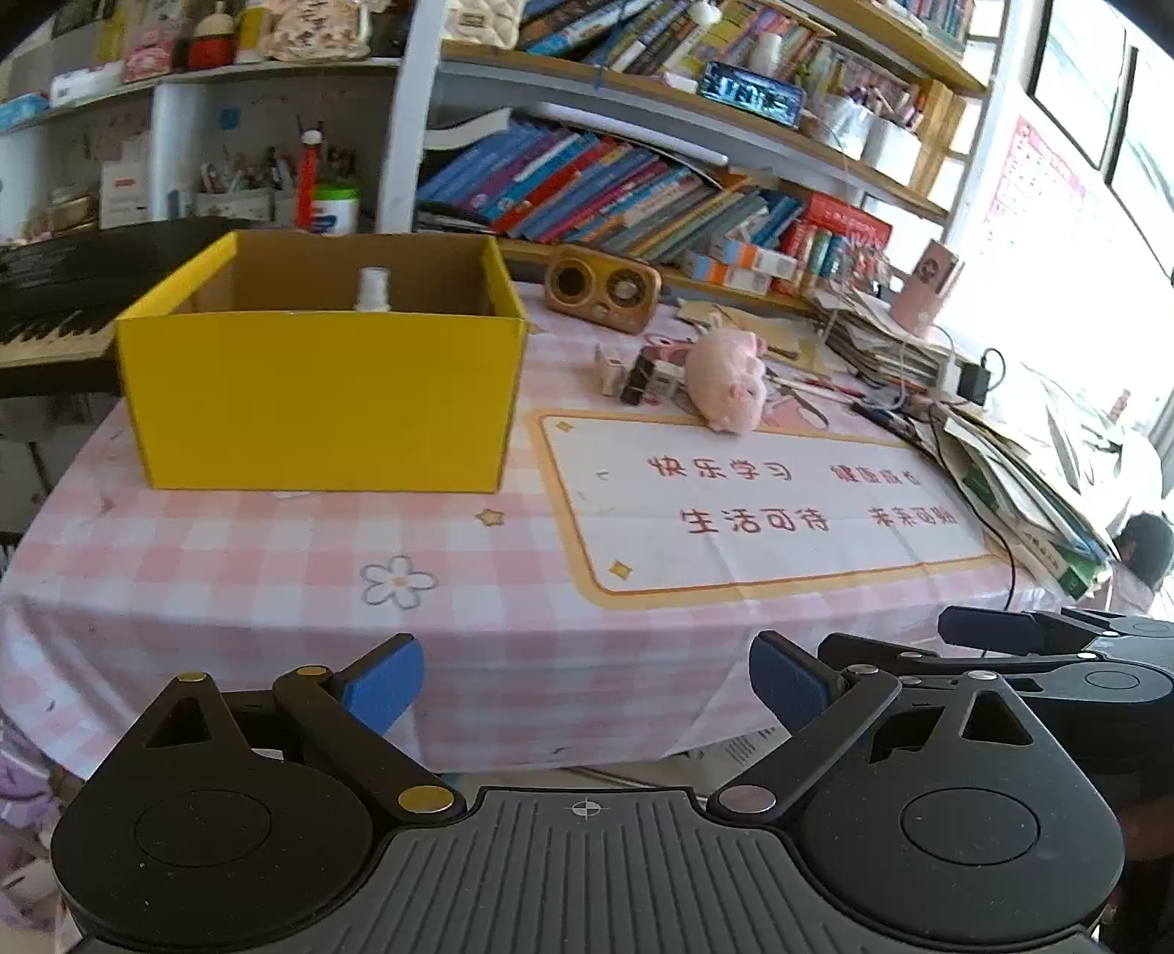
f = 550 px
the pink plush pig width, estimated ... 7.5 centimetres.
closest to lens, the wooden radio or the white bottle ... The white bottle.
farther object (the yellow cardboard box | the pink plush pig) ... The pink plush pig.
